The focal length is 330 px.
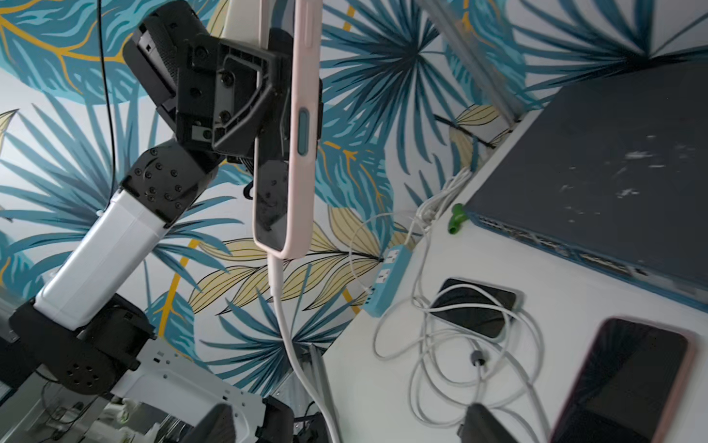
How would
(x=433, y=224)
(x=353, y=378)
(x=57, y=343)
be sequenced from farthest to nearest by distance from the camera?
(x=433, y=224)
(x=353, y=378)
(x=57, y=343)

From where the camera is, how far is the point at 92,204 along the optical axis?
0.638 m

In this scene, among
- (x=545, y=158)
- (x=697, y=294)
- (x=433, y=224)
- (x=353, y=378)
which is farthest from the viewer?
(x=433, y=224)

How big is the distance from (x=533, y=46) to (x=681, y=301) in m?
0.490

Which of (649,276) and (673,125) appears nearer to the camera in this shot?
(649,276)

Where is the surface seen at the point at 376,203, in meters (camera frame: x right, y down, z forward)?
(0.051, -0.038, 0.792)

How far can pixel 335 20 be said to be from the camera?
687mm

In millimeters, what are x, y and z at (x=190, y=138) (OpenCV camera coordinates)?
(-130, -61, 258)

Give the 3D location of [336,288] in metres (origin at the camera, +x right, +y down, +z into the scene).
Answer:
(-0.046, 0.157, 0.809)

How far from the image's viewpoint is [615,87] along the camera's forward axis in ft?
1.707

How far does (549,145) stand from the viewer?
0.552 m

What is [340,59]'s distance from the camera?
2.313ft

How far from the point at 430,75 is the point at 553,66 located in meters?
0.241

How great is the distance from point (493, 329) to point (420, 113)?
1.618 feet

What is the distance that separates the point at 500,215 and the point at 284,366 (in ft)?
2.025

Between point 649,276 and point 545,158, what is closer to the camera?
point 649,276

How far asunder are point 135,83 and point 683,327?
0.852 m

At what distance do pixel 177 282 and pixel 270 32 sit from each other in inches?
25.44

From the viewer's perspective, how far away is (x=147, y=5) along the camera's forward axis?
0.595m

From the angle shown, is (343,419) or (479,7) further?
(479,7)

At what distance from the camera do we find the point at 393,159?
0.780 metres

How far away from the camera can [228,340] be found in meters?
0.770

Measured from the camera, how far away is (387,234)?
815mm
